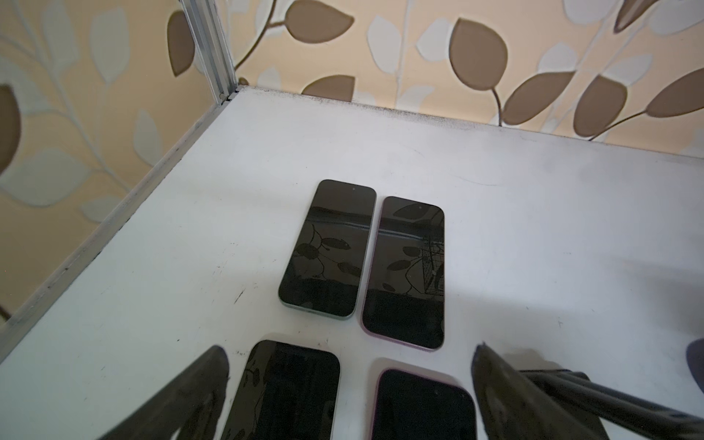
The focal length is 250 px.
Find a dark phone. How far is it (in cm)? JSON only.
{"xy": [287, 390], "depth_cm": 17.7}
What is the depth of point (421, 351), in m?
0.203
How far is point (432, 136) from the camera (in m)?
0.384
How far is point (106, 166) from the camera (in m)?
0.297
